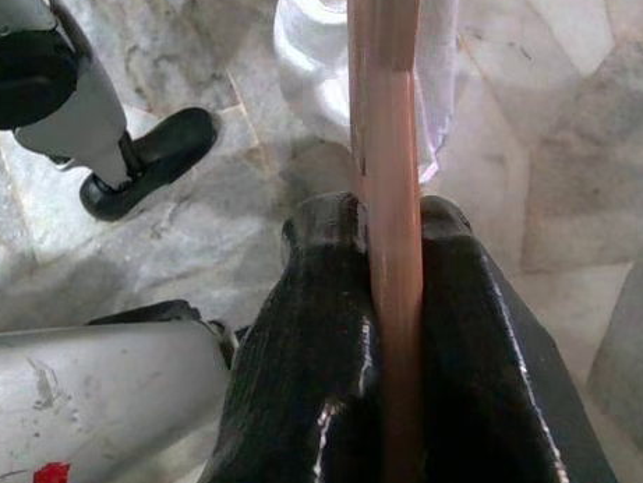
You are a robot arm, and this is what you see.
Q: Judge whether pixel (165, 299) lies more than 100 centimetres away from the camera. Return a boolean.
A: false
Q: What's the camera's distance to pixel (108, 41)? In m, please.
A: That's 0.753 metres.
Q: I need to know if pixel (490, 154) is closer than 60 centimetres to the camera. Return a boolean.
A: false
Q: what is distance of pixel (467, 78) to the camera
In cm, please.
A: Pixel (467, 78) sits about 74.1 centimetres away.
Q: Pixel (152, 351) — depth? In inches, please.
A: About 10.9 inches from the camera.
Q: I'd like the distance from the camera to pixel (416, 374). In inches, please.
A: Around 2.4 inches.
